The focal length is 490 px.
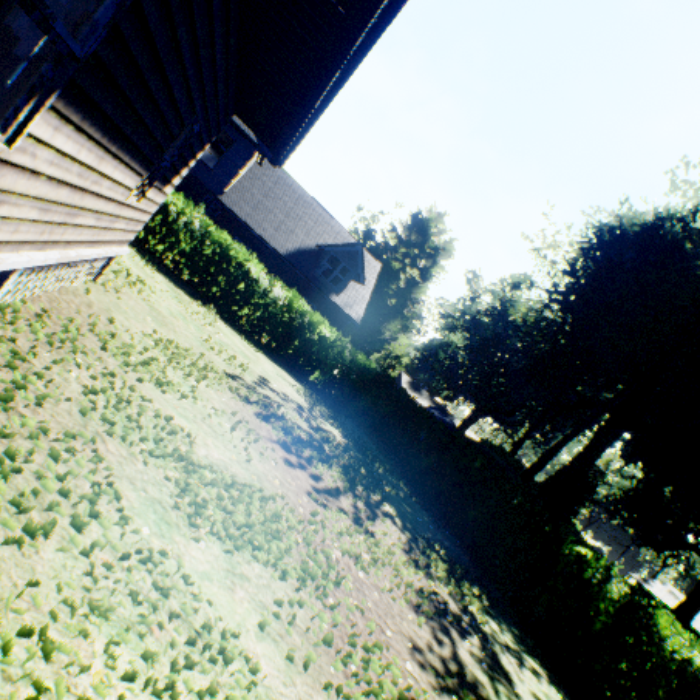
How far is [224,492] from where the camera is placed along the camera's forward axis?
5.81 meters

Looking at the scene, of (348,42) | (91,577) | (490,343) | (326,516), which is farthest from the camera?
(490,343)

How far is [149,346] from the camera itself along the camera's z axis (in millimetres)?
8656

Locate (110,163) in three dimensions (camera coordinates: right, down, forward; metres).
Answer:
(-2.58, -2.00, 5.26)

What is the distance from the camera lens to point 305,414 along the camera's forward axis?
44.1ft

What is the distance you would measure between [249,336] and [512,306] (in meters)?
59.4

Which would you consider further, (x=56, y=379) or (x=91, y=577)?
(x=56, y=379)

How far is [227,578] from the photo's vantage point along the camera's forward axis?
4.42 metres

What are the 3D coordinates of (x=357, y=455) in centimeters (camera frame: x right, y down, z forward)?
(18, 304, 1413)

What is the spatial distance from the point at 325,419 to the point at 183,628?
11.7 m

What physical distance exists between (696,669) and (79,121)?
12.1 m

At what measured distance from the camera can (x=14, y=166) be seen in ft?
11.3

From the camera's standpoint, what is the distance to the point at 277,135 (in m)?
8.86

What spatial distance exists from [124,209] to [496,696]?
8.62 m

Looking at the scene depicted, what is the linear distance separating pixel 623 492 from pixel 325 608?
2301 inches

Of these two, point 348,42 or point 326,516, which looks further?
point 326,516

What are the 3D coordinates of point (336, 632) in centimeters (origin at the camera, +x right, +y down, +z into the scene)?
(-15, 288, 491)

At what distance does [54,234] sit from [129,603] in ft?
13.2

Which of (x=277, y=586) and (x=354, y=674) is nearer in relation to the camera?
(x=354, y=674)

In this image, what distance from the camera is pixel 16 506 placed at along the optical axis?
3229 millimetres

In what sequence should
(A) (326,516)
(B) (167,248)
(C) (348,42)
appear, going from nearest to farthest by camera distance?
(C) (348,42)
(A) (326,516)
(B) (167,248)

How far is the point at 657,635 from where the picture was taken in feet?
30.8

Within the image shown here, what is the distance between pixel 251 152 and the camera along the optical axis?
26584 mm
